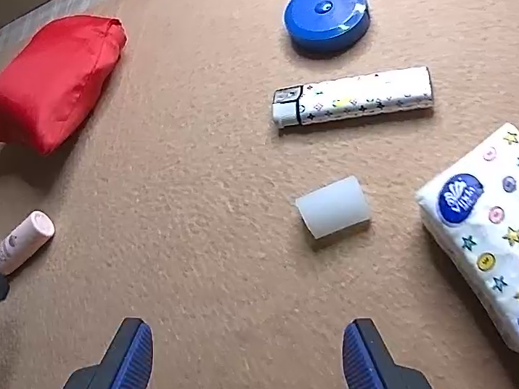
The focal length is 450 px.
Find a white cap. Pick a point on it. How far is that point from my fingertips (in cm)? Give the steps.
Where the fingertips would meet: pixel (249, 336), depth ≈ 12.9 cm
White cap: pixel (332, 205), depth ≈ 19.4 cm
Forward = object depth − fingertip depth = 19.4 − 12.9 = 6.5 cm
Right of the fingertips ≈ 3.7 cm
Down from the fingertips ≈ -4.0 cm
Straight-line distance = √(forward² + right² + down²) = √(6.5² + 3.7² + (-4.0)²) = 8.5 cm
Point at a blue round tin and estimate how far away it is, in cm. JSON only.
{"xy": [325, 17], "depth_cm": 23.3}
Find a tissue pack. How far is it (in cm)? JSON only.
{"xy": [517, 232], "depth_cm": 14.2}
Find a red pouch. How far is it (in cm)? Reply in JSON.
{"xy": [51, 78], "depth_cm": 27.8}
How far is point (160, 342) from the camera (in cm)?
22.1
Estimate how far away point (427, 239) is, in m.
0.184
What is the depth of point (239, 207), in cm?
22.9
